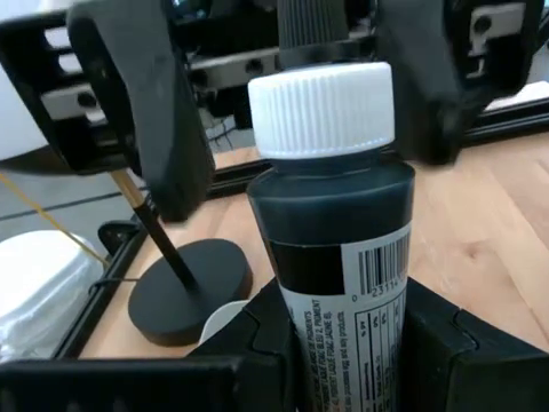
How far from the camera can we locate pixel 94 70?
0.353 feet

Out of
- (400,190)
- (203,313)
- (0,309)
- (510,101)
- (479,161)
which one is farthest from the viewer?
(0,309)

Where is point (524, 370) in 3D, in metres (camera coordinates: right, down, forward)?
(0.029, 0.019, 0.040)

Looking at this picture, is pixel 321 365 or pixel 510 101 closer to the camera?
pixel 321 365

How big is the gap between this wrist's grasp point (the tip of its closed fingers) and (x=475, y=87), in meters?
0.097

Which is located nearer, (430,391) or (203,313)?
(430,391)

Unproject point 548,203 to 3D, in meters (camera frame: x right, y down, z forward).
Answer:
(0.322, -0.004, 0.411)

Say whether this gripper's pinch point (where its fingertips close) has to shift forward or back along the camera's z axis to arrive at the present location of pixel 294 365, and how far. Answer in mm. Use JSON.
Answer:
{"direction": "back", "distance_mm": 33}

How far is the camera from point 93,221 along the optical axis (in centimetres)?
269.8

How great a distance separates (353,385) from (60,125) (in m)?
0.133

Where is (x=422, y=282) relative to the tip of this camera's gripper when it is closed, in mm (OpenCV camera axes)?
(139, 60, 272)

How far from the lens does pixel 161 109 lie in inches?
3.36

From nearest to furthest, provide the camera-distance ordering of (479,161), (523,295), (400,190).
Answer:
(400,190) < (523,295) < (479,161)

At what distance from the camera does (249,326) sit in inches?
2.67

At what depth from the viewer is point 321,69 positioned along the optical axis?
2.45 inches

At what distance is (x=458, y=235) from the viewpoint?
417 mm

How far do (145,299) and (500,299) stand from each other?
388 mm

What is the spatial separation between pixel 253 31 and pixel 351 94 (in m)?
0.081

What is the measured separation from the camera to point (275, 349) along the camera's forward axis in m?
0.060

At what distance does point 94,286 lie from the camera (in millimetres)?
524

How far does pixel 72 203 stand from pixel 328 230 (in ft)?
11.182

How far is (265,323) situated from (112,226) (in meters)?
0.611

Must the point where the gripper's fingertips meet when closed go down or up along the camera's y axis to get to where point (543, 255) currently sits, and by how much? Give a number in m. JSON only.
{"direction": "down", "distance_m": 0.030}

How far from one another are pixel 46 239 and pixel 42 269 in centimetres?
16.8

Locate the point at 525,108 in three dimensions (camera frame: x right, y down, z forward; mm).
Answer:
(394, -154, 553)

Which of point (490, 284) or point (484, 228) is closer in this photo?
point (490, 284)

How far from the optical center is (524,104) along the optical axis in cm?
56.4
